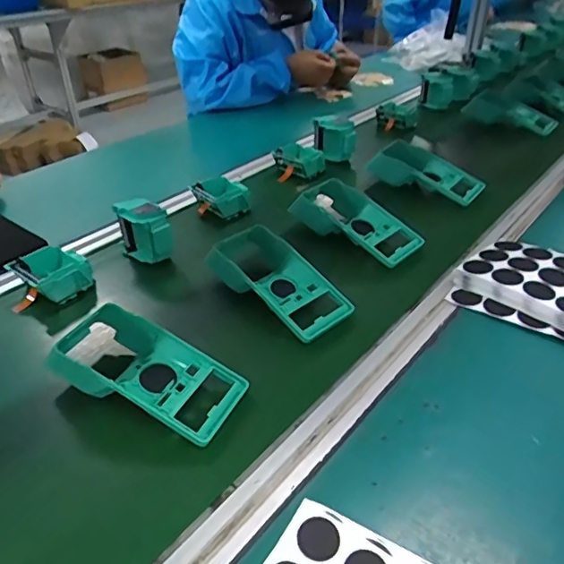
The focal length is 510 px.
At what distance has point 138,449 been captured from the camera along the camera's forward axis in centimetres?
44.0

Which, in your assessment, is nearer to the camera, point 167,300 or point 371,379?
point 371,379

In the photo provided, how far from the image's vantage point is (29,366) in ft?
1.770

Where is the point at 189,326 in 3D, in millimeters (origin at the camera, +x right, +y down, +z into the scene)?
(-126, 60, 698)

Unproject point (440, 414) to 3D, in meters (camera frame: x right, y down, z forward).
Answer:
(0.145, 0.121, 0.469)

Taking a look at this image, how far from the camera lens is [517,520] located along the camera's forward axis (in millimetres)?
386

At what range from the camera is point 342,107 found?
4.461 ft

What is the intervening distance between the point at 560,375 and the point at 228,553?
14.32 inches

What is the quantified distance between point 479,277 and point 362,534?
358 mm

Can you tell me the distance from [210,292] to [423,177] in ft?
1.348

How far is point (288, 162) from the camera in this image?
2.992 feet

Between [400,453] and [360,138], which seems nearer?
[400,453]

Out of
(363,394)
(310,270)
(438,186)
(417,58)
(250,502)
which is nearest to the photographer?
(250,502)

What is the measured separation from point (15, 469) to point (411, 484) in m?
0.326

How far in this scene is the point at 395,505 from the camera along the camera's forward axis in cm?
39.1

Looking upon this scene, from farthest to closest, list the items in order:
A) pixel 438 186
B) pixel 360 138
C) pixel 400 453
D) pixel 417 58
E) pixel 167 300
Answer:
1. pixel 417 58
2. pixel 360 138
3. pixel 438 186
4. pixel 167 300
5. pixel 400 453

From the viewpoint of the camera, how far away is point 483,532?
0.376m

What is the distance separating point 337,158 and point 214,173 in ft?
1.513

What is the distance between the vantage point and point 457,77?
4.133 ft

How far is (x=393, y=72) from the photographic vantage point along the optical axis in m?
1.583

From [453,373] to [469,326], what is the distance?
0.263 ft

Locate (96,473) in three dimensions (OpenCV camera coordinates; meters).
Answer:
(-0.154, 0.159, 0.426)

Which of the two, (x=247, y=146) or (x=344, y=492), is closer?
(x=344, y=492)
